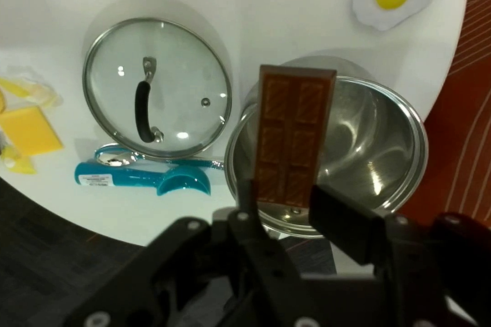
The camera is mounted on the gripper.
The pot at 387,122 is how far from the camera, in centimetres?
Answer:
about 34.9cm
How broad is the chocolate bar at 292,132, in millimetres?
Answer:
about 32mm
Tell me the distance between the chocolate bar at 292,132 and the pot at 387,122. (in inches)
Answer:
about 9.2in
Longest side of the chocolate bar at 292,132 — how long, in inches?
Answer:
about 2.7in
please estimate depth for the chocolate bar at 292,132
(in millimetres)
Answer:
about 162mm
